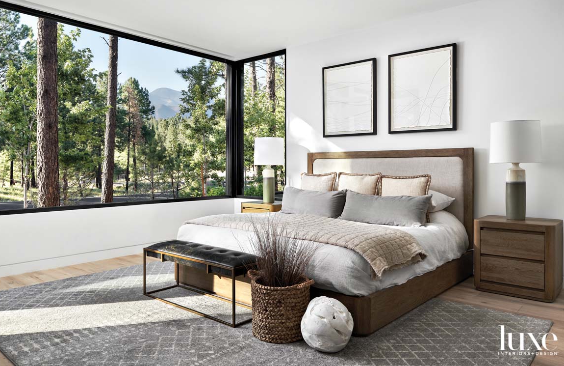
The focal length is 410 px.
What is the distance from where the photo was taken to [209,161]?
6.13 metres

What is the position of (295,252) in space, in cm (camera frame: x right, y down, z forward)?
(9, 45, 266)

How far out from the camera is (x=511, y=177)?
353cm

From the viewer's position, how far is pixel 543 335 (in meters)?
2.57

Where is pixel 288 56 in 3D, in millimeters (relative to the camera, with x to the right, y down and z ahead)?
(90, -1715, 5600)

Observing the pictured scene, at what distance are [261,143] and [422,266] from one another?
280 centimetres

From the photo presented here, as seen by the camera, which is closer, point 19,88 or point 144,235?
point 19,88

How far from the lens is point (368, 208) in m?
3.76

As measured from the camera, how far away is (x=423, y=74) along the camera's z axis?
172 inches

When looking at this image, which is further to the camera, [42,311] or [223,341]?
[42,311]

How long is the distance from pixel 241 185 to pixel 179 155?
1121 mm

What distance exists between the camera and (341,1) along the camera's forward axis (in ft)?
13.2

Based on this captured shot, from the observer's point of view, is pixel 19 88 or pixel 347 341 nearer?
pixel 347 341

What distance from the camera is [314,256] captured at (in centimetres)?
272

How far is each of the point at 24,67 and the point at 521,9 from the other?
493cm

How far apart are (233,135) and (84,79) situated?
2.27 m

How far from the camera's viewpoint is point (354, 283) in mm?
2518

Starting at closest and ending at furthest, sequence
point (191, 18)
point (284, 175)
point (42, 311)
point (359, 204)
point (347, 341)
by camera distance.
point (347, 341)
point (42, 311)
point (359, 204)
point (191, 18)
point (284, 175)

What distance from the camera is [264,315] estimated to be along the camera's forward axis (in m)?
2.49

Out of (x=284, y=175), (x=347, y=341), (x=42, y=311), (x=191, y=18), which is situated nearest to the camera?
(x=347, y=341)

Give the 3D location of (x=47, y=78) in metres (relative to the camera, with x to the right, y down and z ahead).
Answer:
(-2.55, -1.13, 4.45)

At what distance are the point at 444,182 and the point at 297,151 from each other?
2002 millimetres

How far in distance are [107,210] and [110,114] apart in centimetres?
117
